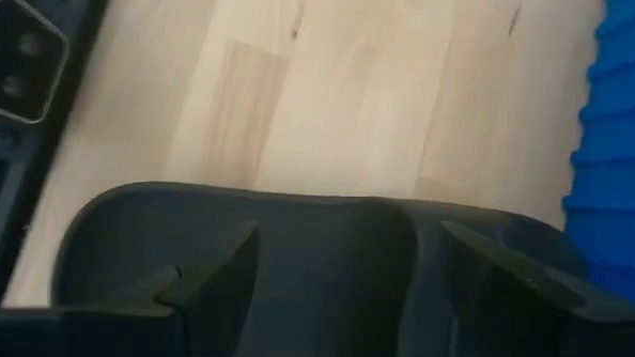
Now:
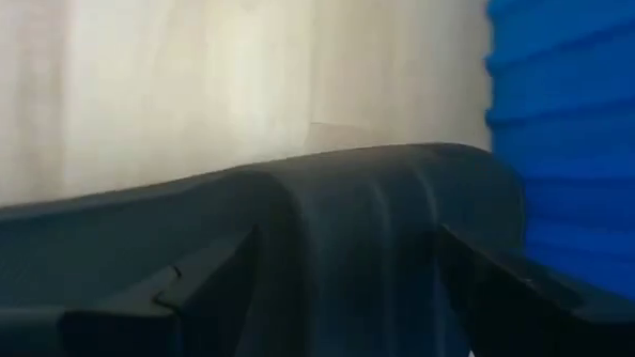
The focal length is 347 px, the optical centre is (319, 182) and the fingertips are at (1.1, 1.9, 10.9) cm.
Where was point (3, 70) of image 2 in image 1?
[242, 110]
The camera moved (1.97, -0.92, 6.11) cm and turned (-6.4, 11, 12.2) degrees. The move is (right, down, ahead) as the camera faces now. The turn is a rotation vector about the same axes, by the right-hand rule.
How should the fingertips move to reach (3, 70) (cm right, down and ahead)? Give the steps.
Same point in image 1: (242, 110)
Lens distortion: small
Without the rotation = (242, 110) rotated by (6.4, -11, -12.2) degrees = (145, 90)
Parallax in x = 145 − 3 = 142 px
Pixels from centre = 145 − 319 = -174 px
Depth = (focal length × move right − pixels from centre × move ahead) / parallax = (347 × 1.97 − (-174) × 6.11) / 142 = (683.59 − (-1063.14)) / 142 = 1746.73 / 142 = 12.3 cm
Right of the camera = (x − centre x) × depth / focal length = (3 − 319) × 12.3 / 347 = -11.2 cm
Down from the camera = (y − centre y) × depth / focal length = (70 − 182) × 12.3 / 347 = -4.0 cm
From the fingertips = (right, down, depth) − fingertips = (-11.2, -4.0, 12.3) − (1.1, 1.9, 10.9) = (-12.3, -5.9, 1.4) cm
Would the fingertips close on that exact spot? no
